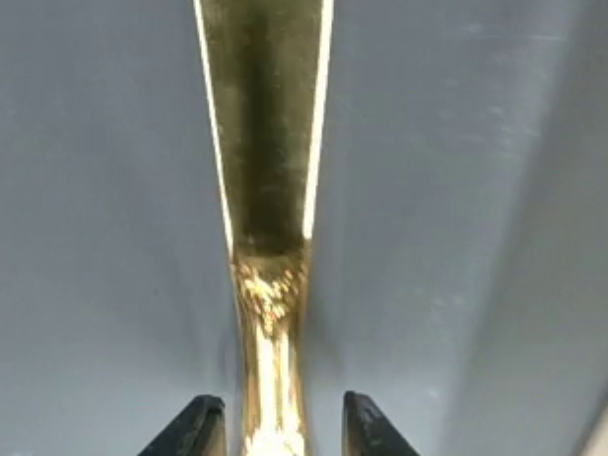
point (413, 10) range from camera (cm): 11.2
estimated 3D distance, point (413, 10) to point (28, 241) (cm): 7.2
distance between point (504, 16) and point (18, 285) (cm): 9.1
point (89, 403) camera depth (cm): 15.4
